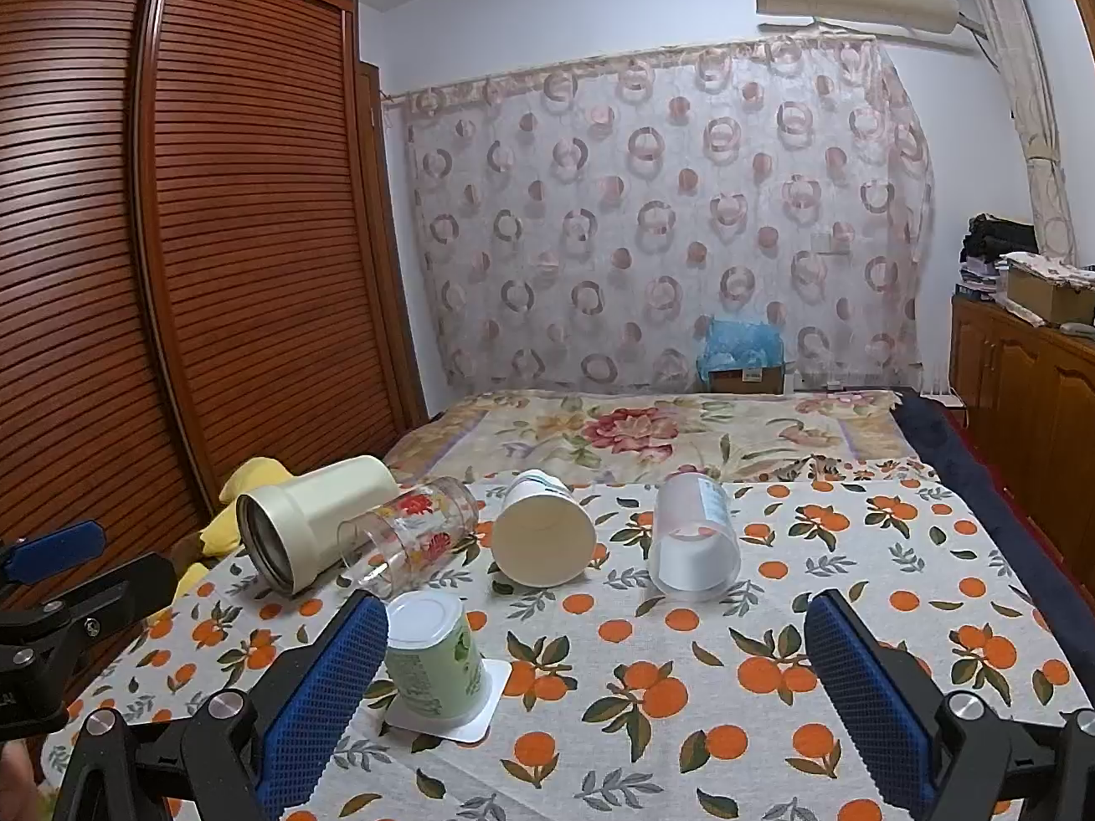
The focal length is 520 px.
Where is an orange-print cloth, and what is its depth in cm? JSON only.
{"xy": [665, 801], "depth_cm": 19.1}
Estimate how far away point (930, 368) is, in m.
1.943
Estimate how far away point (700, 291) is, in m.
2.085
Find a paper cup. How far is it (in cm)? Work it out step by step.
Pixel: (545, 536)
Opposite edges: (519, 583), (567, 488)
Size in the image = √((567 - 519)² + (583 - 488)²) = 106 px
Actual size ≈ 7.5 cm
Depth = focal length × actual size / size in the image = 520 × 7.5 / 106 = 36.8 cm
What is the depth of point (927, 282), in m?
1.811
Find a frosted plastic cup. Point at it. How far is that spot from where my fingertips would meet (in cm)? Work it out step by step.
Where the fingertips would meet: pixel (599, 595), depth ≈ 12.9 cm
Frosted plastic cup: pixel (693, 551), depth ≈ 30.9 cm
Ahead = object depth - fingertip depth = 30.9 - 12.9 = 18.0 cm
Right of the fingertips ≈ 5.9 cm
Down from the fingertips ≈ 2.4 cm
Distance = √(ahead² + right² + down²) = √(18.0² + 5.9² + 2.4²) = 19.1 cm
